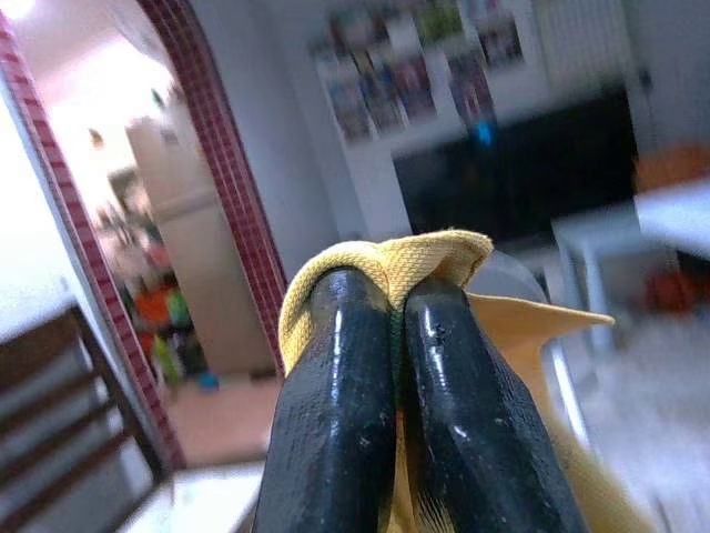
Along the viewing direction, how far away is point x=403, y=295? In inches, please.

approx. 3.2 inches

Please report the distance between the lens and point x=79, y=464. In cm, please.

approx. 94.5 centimetres

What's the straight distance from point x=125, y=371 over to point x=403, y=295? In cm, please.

approx. 123.9 centimetres

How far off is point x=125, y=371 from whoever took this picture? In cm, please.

approx. 113.5 centimetres

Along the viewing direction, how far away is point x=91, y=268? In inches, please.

approx. 47.5 inches

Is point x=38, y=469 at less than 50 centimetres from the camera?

no

